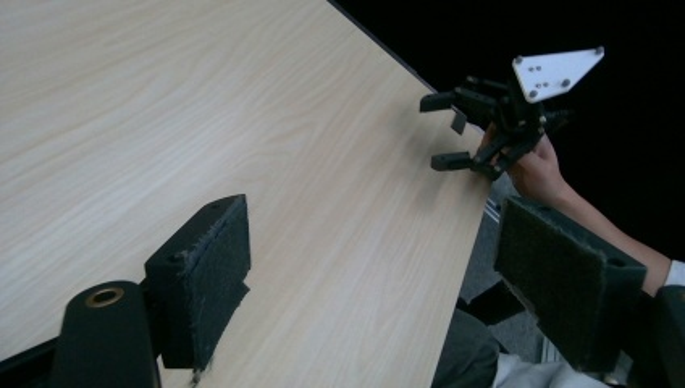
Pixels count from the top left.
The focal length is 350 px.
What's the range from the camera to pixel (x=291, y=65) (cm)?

42.6 centimeters

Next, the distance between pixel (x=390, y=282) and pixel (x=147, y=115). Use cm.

27.2 centimeters

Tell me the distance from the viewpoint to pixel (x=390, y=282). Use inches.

13.6 inches

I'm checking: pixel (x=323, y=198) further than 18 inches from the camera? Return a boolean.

False

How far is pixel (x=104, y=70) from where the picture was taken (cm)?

31.1 centimeters

